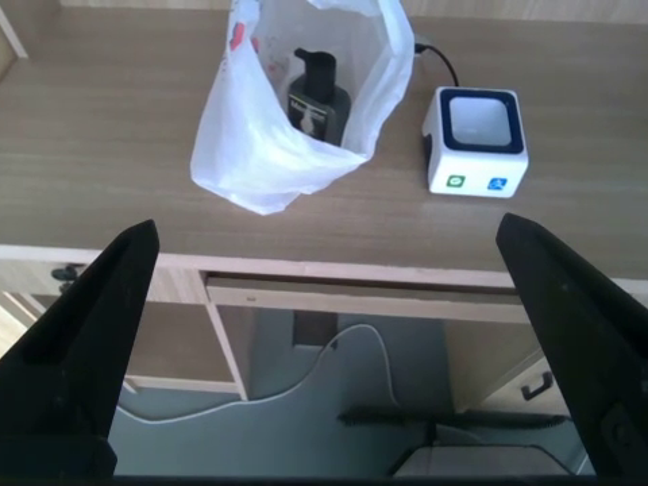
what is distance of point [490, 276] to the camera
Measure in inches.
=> 18.5 inches, roughly.
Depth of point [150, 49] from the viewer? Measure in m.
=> Around 0.650 meters.
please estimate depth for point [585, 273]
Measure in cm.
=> Somewhere near 10.3 centimeters.
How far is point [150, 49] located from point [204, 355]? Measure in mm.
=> The distance is about 633 millimeters.
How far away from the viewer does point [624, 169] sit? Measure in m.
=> Point [624, 169] sits about 0.566 meters away.
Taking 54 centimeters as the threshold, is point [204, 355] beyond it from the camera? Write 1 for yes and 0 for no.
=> 1
